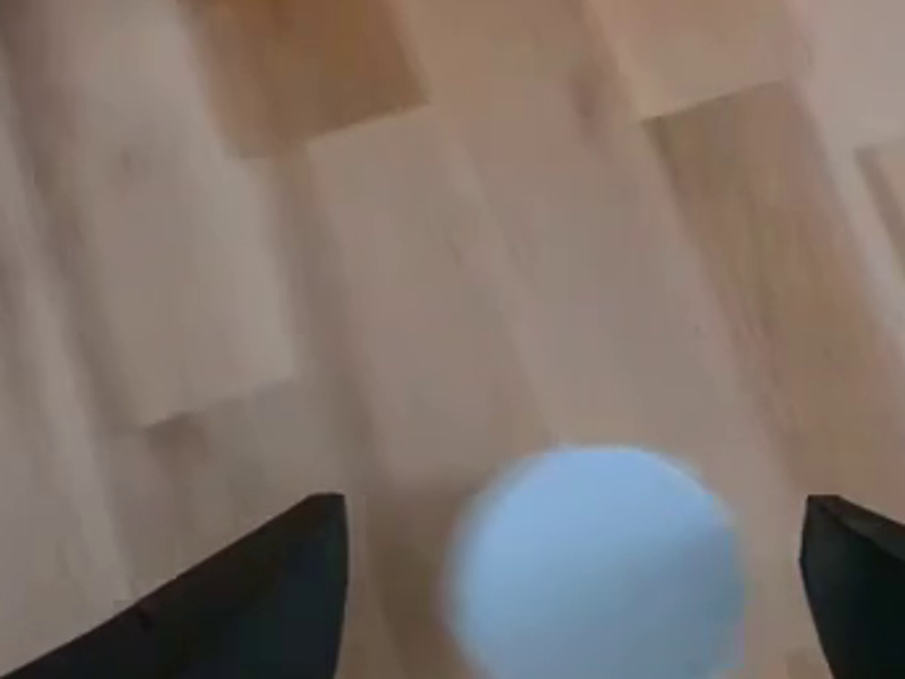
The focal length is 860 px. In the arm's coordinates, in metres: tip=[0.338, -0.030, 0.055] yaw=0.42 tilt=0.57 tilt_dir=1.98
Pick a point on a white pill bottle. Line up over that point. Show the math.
White pill bottle: at (598, 585)
Spot straight below the gripper: (584, 527)
Error right in the picture ≈ 0.001 m
Error up in the picture ≈ -0.007 m
Picture right, in the arm's axes = (cos(yaw), sin(yaw)) = (cos(0.42), sin(0.42)) = (0.913, 0.408)
Picture up, in the arm's axes = (-sin(yaw), cos(yaw)) = (-0.408, 0.913)
Move = error right × picture right + error up × picture up = 0.001 × (0.913, 0.408) + (-0.007) × (-0.408, 0.913) = (0.004, -0.006) m
New position = tip + move = (0.338, -0.030) + (0.004, -0.006) = (0.342, -0.036) m
Distance to move = √(0.004² + (-0.006)²) = 0.007 m
Lined up before the move (within 0.02 m)? 0.007 < 0.02, so yes
